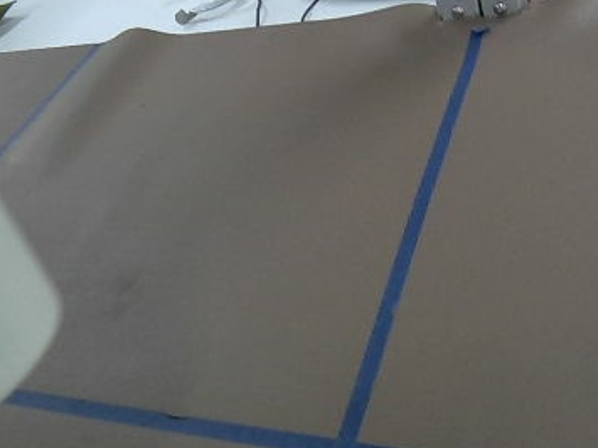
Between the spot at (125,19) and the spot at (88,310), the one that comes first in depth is the spot at (88,310).
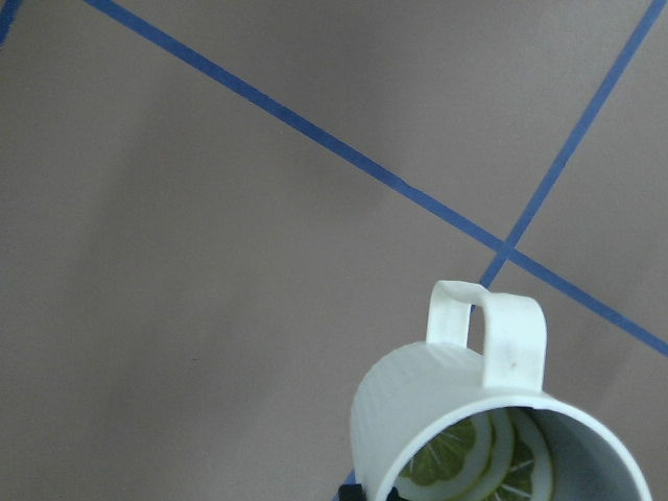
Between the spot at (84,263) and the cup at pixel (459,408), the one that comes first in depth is the cup at pixel (459,408).
